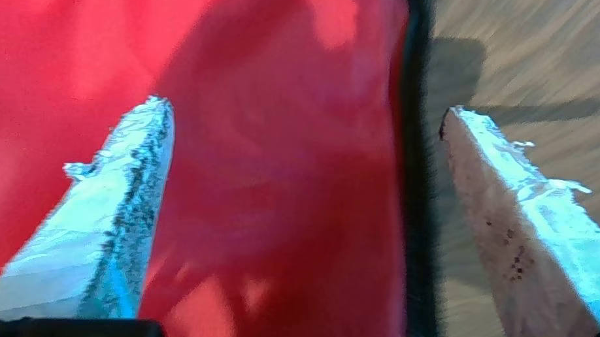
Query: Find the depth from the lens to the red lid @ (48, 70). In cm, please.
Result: 21.4 centimeters
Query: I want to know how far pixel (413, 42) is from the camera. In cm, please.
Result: 20.8 centimeters
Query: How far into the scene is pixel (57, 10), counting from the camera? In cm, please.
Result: 20.0 centimeters
